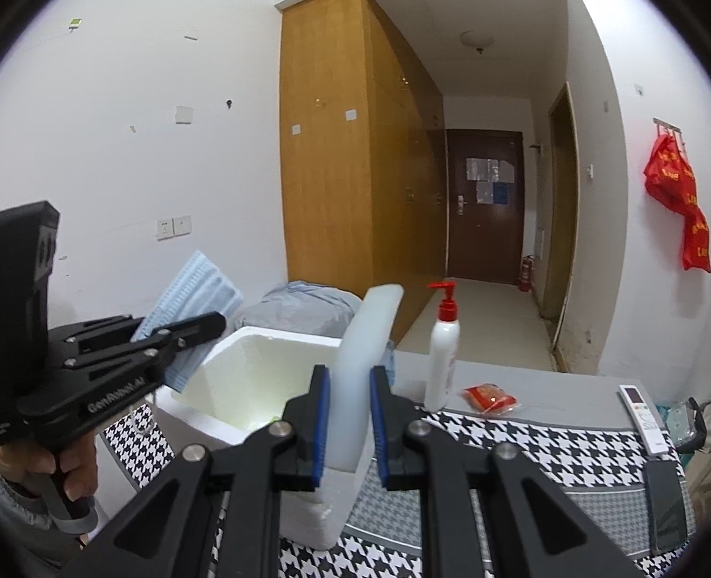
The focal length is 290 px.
Tell me by how much the red nozzle at pixel 447,311 is farther from the camera than the long white foam strip at pixel 364,355. I need it in inches. Reply in plain English.
The red nozzle at pixel 447,311 is farther by 10.0 inches.
How far off is the black-and-white houndstooth table at pixel 535,444 from whoever took this picture (inches)? Reply in plain English.
The camera is 12.0 inches from the black-and-white houndstooth table at pixel 535,444.
What is the distance between the camera and the small red snack packet at pixel 488,397 (inches)? Reply in plain English.
Depth: 15.4 inches.
I'd like the distance from the camera to the dark brown door at pixel 483,205. I need it in inches. Reply in plain English.
I'd say 132.9 inches.
Estimate how far the spot at 425,462 lies from the dark brown door at pixel 483,205 in the physical scene. I need it in inches. Reply in plain English.
They're about 152.4 inches apart.
Tell me how far it is between the black-and-white houndstooth table at pixel 535,444 and the open white styrofoam box at pixel 236,388. I need it in inches. Reply in plain English.
Roughly 16.3 inches.
Which has the larger depth value, the tall wooden wardrobe at pixel 348,168 or the open white styrofoam box at pixel 236,388? Reply in plain English.
The more distant is the tall wooden wardrobe.
